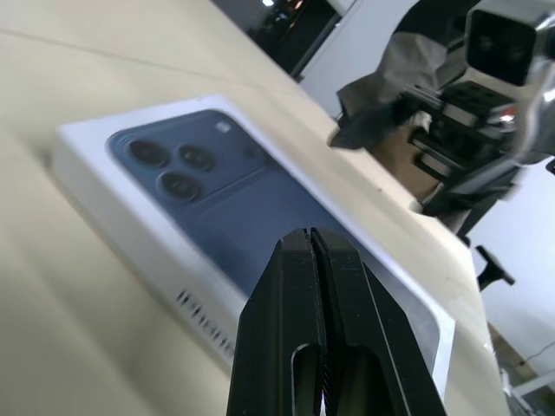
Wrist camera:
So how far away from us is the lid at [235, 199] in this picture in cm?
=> 15.9
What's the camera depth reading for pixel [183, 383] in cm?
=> 10.9
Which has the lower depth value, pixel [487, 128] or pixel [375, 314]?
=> pixel [375, 314]
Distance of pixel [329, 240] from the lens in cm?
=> 8.3
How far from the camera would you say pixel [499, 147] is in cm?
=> 20.7
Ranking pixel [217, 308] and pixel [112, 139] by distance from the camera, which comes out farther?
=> pixel [112, 139]
